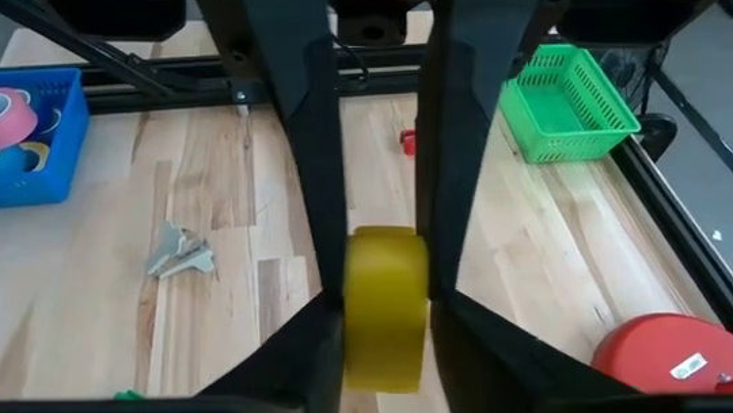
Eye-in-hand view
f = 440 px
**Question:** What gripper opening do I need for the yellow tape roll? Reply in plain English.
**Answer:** Looks like 1.8 cm.

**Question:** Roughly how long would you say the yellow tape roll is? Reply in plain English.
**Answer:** It's about 3.9 cm long.

